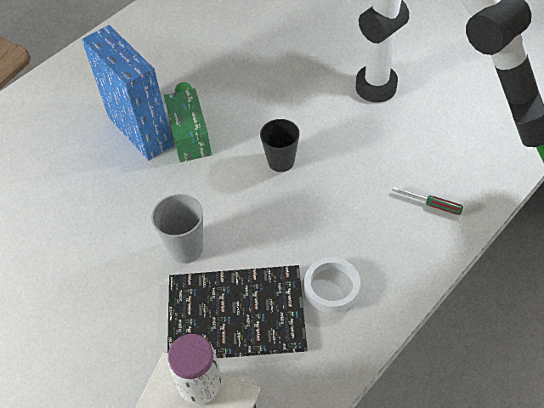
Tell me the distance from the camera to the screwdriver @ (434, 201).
Estimated at 4.3 feet.

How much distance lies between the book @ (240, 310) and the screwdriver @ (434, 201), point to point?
Around 1.4 feet, point to point.

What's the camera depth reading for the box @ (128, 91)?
I'd estimate 4.1 feet.

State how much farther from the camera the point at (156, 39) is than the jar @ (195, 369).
About 2.2 feet.

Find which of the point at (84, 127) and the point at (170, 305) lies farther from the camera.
Looks like the point at (84, 127).

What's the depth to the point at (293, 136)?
It's roughly 4.4 feet from the lens.

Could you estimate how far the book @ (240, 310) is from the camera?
3.9 feet.

